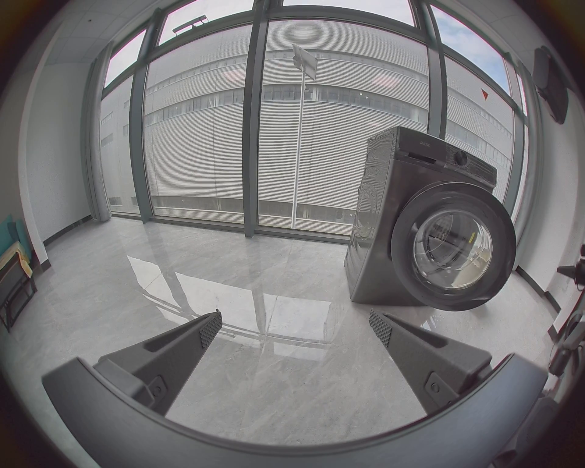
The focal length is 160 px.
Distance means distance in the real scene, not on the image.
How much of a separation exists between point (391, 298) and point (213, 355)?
88.7 cm

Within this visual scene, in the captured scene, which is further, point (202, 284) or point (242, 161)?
point (242, 161)

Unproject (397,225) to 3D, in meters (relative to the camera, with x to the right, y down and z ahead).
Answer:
(0.402, -0.026, 0.533)

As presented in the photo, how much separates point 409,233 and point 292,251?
32.97 inches

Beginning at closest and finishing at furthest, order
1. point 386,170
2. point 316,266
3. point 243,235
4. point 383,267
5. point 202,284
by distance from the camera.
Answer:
point 386,170 < point 383,267 < point 202,284 < point 316,266 < point 243,235

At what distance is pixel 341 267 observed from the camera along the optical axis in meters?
1.070

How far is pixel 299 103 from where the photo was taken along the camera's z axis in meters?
1.011

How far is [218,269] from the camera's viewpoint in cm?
96.1

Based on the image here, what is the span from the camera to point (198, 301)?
71.5 cm

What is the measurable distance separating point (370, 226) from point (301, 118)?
0.989 metres

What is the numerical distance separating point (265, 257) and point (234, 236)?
17.42 inches

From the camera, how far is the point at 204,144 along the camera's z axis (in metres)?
1.216

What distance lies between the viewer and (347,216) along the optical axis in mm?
1357

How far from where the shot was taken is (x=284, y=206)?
1398 mm

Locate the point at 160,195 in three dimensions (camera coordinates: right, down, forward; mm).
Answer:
(-1548, -434, 1499)

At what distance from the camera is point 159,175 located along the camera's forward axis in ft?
4.555

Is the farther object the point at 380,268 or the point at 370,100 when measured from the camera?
the point at 370,100

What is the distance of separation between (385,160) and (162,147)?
1.951 metres

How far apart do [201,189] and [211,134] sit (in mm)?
543

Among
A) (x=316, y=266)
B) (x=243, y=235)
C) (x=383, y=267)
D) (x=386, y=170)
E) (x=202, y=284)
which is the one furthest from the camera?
(x=243, y=235)

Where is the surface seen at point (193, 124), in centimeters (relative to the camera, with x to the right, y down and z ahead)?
(-90.1, -99.6, 113.4)

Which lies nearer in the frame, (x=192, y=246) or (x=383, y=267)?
(x=383, y=267)

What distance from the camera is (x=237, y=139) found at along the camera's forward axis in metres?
1.168
